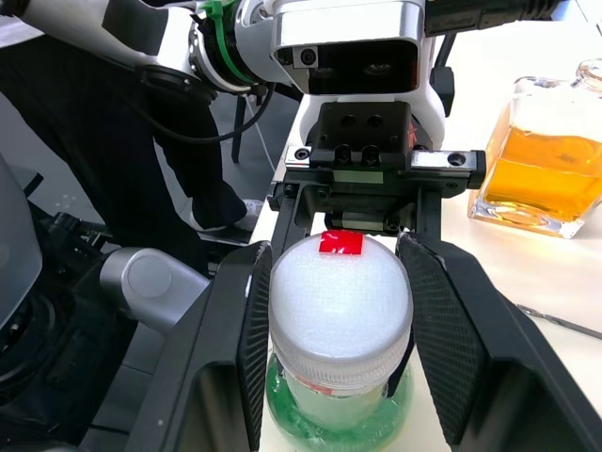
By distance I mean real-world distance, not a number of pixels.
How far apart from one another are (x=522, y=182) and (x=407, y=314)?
257 millimetres

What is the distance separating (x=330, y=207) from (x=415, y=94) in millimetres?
59

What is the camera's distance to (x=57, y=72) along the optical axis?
51.8cm

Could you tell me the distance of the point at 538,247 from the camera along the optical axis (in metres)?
0.31

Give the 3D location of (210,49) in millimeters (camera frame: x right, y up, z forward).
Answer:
(-62, 118, 253)

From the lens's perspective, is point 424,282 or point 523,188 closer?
point 424,282

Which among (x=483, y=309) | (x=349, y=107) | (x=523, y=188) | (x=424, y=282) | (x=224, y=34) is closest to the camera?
(x=483, y=309)

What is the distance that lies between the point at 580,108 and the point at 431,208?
0.19 m

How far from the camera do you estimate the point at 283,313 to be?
0.294ft

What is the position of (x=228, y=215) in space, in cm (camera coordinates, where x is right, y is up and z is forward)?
(-19.4, 2.0, 99.4)

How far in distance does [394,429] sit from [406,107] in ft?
0.41

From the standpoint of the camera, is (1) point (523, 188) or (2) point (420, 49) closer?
(2) point (420, 49)

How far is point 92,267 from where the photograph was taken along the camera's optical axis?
0.47 meters

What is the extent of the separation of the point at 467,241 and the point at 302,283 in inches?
10.58

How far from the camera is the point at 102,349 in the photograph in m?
0.42

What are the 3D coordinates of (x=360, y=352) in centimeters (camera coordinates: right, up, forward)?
(1.3, -2.8, 8.1)

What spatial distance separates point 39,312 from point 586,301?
49.1 centimetres

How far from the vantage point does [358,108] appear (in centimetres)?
14.1

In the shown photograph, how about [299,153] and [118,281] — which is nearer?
[299,153]

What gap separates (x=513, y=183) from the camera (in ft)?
0.96

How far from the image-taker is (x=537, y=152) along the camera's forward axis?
0.27 m

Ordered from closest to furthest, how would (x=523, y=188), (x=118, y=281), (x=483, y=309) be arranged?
1. (x=483, y=309)
2. (x=523, y=188)
3. (x=118, y=281)

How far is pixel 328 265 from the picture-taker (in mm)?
95
